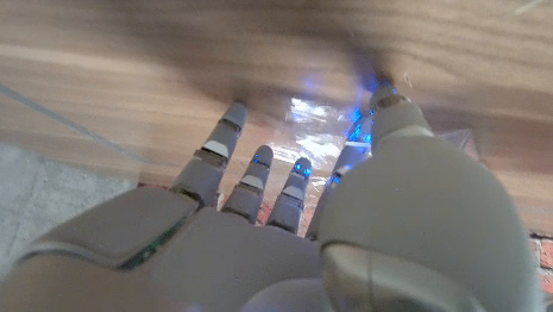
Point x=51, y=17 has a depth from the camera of 12.9 centimeters.
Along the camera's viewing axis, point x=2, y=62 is 18.2 centimeters out.
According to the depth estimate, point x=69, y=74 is 17.8 centimeters from the camera.
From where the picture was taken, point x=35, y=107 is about 25.3 centimeters away.
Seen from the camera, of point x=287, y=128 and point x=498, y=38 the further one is point x=287, y=128.
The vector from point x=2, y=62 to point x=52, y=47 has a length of 5.8 centimeters.
